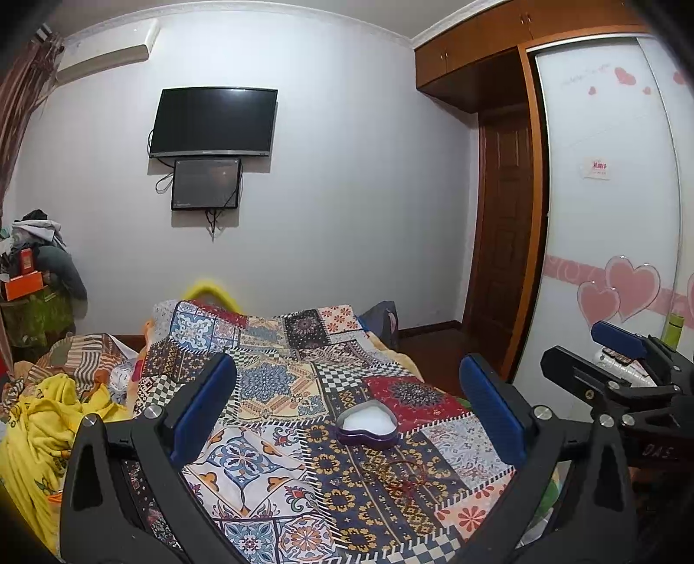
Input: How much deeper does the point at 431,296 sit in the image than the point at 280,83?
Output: The depth gap between the point at 280,83 and the farther point at 431,296 is 2.9 ft.
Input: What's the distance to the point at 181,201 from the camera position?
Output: The image puts the point at 181,201 at a depth of 4.0 ft.
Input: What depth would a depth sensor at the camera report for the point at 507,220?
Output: The point at 507,220 is at a depth of 5.8 ft.
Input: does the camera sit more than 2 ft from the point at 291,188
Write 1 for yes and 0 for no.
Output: 1
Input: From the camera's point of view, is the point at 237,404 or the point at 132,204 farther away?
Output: Ranking the point at 132,204 and the point at 237,404 by depth, the farther comes out as the point at 132,204.
